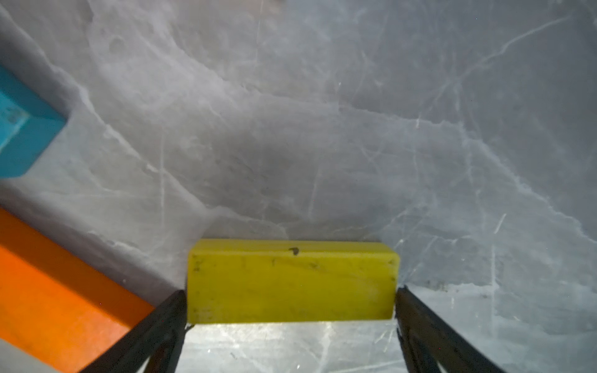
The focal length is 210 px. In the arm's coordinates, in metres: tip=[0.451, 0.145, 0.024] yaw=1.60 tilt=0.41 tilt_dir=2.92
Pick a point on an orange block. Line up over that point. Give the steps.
Orange block: pixel (67, 312)
Where the gripper would land: (293, 301)
Gap right in the picture ≈ -0.091 m
Gap up in the picture ≈ 0.002 m
Picture right, in the arm's axes = (cos(yaw), sin(yaw)) = (cos(1.60), sin(1.60)) = (-0.029, 1.000)
Picture up, in the arm's axes = (-sin(yaw), cos(yaw)) = (-1.000, -0.029)
Move = gap right × picture right + gap up × picture up = -0.091 × (-0.029, 1.000) + 0.002 × (-1.000, -0.029) = (0.001, -0.091) m
New position = tip + move = (0.451, 0.145) + (0.001, -0.091) = (0.452, 0.054) m
Length of the move = √(0.001² + (-0.091)²) = 0.091 m
Already lined up (within 0.02 m)? 0.091 ≥ 0.02, so no
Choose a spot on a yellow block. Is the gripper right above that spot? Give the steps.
Yellow block: pixel (253, 281)
Where the gripper would land: (293, 301)
Gap right in the picture ≈ -0.018 m
Gap up in the picture ≈ 0.014 m
Picture right, in the arm's axes = (cos(yaw), sin(yaw)) = (cos(1.60), sin(1.60)) = (-0.029, 1.000)
Picture up, in the arm's axes = (-sin(yaw), cos(yaw)) = (-1.000, -0.029)
Move = gap right × picture right + gap up × picture up = -0.018 × (-0.029, 1.000) + 0.014 × (-1.000, -0.029) = (-0.013, -0.018) m
New position = tip + move = (0.451, 0.145) + (-0.013, -0.018) = (0.438, 0.127) m
Length of the move = √((-0.013)² + (-0.018)²) = 0.022 m
Lined up (within 0.02 m)? 0.022 ≥ 0.02, so no
